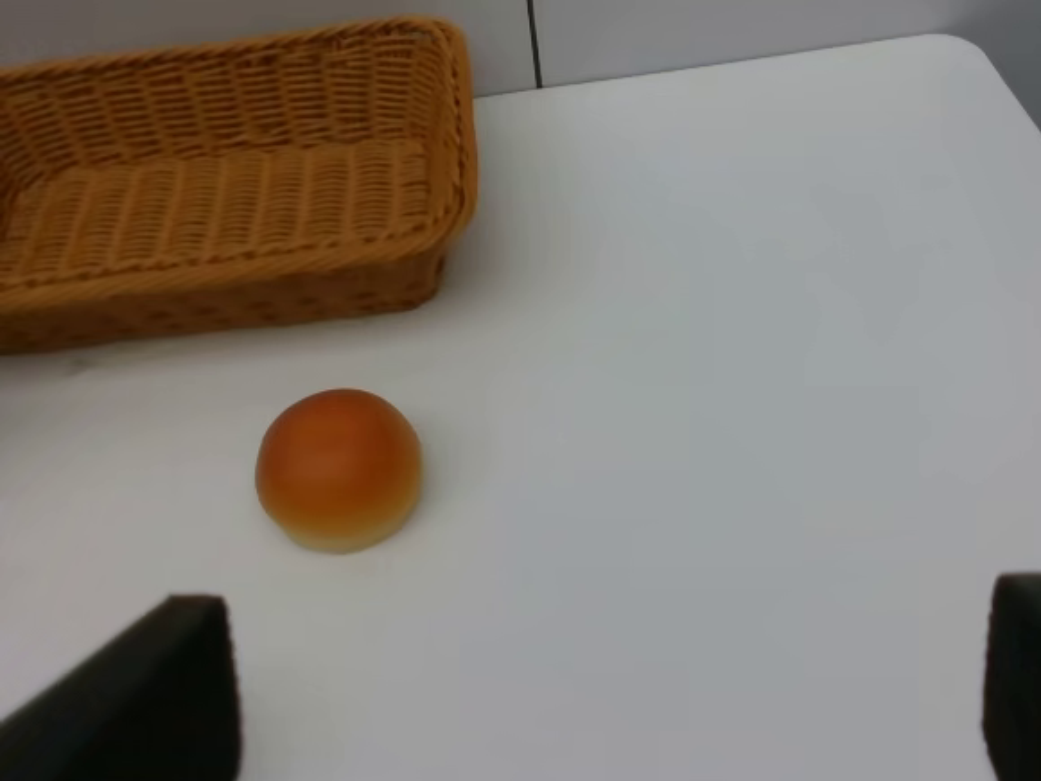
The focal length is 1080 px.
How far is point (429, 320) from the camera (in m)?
0.54
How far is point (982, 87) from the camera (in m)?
0.63
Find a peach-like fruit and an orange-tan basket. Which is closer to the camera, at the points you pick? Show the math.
Peach-like fruit: at (338, 467), depth ≈ 42.2 cm
Orange-tan basket: at (216, 178), depth ≈ 61.4 cm
Depths: 42.2 < 61.4
Closer to the camera: peach-like fruit
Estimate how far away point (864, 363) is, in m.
0.49
